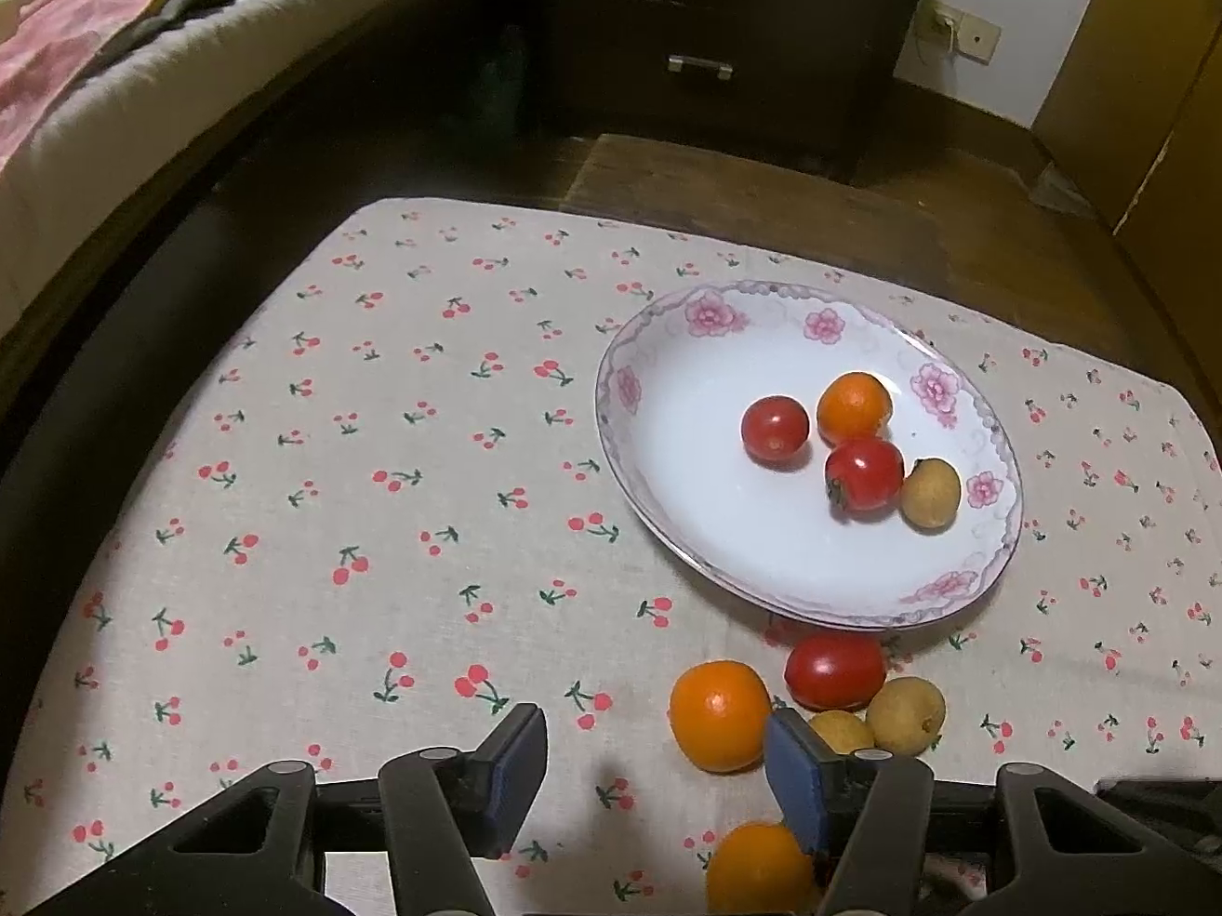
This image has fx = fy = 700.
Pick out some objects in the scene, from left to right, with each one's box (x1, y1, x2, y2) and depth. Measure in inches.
1. white floral bowl: [596, 281, 1022, 631], 11.8 in
2. orange fruit: [668, 660, 771, 773], 8.2 in
3. orange fruit: [706, 822, 815, 914], 7.4 in
4. red tomato: [740, 395, 810, 463], 10.8 in
5. red tomato: [785, 632, 886, 710], 9.1 in
6. orange fruit: [817, 372, 893, 445], 11.1 in
7. red tomato: [825, 437, 905, 512], 10.5 in
8. white wall outlet: [955, 13, 1001, 64], 39.0 in

